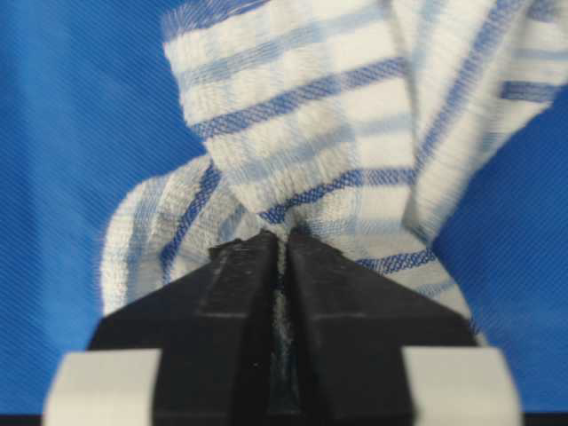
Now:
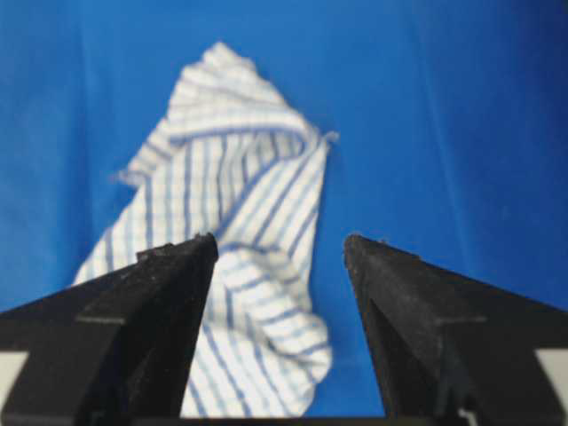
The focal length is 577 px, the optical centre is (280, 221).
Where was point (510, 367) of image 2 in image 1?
on the gripper
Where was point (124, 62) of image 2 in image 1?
out of view
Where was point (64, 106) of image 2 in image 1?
out of view
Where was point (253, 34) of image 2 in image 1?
out of view
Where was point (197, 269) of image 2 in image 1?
on the gripper
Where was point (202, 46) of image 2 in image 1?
out of view
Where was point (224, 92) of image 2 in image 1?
out of view
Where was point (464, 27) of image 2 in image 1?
out of view
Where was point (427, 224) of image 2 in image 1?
out of view
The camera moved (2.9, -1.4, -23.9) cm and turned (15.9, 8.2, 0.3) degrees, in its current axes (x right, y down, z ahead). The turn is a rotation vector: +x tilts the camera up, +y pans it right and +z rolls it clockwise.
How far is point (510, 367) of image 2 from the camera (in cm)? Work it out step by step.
Match in image 1: it moves with the camera, so can't triangulate
Estimated depth: about 7.9 cm
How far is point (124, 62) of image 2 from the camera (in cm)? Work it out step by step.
Match in image 1: out of view, so can't triangulate
Estimated depth: about 45.7 cm
